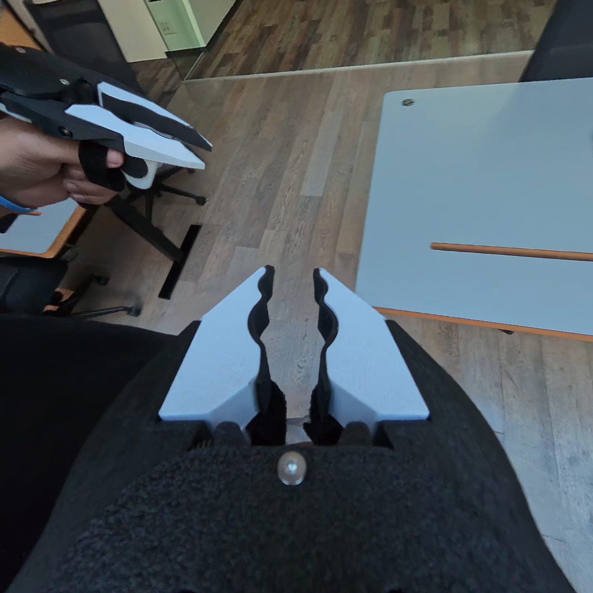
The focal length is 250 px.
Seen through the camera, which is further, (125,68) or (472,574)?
(125,68)

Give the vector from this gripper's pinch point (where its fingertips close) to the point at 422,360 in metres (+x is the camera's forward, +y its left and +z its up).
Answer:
(-0.074, -0.040, -0.035)

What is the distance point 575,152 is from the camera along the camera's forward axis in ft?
1.986

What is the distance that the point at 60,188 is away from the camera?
0.833 ft

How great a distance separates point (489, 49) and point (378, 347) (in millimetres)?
3178

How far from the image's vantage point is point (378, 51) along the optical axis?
7.497ft

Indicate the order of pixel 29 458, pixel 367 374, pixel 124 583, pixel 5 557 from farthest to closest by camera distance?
1. pixel 29 458
2. pixel 5 557
3. pixel 367 374
4. pixel 124 583

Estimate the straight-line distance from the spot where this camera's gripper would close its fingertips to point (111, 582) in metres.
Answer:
0.132

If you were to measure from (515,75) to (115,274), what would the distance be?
3229 millimetres

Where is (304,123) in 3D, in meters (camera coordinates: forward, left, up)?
(2.048, -0.062, 1.425)

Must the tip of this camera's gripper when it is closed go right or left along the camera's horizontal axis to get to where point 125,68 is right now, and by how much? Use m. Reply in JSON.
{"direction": "left", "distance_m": 0.906}

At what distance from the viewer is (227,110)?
232.4cm

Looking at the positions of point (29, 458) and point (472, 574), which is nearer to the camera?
point (472, 574)

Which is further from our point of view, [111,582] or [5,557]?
[5,557]

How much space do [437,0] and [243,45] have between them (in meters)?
2.019

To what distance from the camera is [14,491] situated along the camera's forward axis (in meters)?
0.147

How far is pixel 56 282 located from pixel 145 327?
0.480m

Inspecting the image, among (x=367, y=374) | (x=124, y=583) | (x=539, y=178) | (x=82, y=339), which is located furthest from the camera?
(x=539, y=178)

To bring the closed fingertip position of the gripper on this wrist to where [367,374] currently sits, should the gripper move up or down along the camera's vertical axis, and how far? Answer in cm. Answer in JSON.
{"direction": "down", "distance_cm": 3.8}

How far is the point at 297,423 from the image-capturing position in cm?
112.4

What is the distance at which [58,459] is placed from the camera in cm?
17.0

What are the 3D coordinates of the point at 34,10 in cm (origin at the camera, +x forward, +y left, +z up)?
(124.6, 131.4, 143.3)

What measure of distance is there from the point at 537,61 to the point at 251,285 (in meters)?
1.126

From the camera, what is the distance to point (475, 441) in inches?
2.26

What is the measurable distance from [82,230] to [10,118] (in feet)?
7.593

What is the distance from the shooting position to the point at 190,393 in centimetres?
6.8

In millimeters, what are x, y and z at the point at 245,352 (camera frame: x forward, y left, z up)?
(81, 17, -18)
